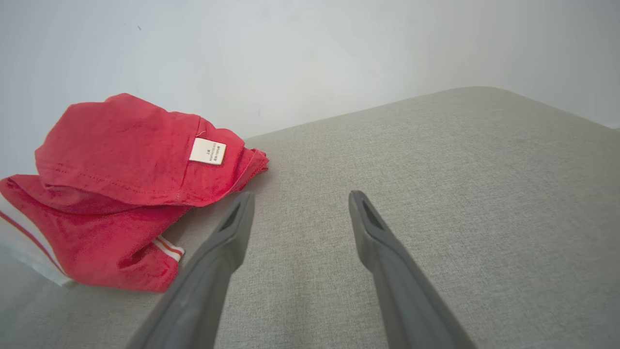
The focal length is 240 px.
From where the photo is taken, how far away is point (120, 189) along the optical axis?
0.206m

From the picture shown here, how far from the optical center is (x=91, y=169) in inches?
7.89

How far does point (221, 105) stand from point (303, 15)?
275mm

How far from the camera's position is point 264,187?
0.277 metres

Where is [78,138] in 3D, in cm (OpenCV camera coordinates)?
(-21.3, -5.1, 20.5)

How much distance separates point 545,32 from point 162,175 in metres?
0.795

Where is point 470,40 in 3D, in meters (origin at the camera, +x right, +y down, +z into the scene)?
(0.352, -0.343, 0.511)

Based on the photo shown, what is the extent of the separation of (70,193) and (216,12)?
18.70 inches

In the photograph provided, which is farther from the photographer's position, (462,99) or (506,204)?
(462,99)

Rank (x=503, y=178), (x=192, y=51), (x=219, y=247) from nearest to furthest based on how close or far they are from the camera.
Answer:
(x=219, y=247) < (x=503, y=178) < (x=192, y=51)

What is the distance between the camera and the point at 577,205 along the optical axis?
172 millimetres

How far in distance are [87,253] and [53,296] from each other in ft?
0.290

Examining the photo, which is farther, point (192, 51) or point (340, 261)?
point (192, 51)

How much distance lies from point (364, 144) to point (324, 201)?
11.8 cm

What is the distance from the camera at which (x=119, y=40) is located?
0.501 meters

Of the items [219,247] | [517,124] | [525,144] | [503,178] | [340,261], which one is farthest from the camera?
[517,124]

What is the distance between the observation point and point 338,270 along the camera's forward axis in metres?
0.178

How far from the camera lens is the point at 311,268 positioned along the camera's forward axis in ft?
0.605

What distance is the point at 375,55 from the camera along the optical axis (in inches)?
20.81

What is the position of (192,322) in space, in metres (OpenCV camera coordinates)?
(-0.030, 0.032, 0.059)

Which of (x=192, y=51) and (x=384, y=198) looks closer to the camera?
(x=384, y=198)

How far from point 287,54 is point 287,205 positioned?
1.423 ft

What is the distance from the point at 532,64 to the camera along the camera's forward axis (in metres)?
0.531
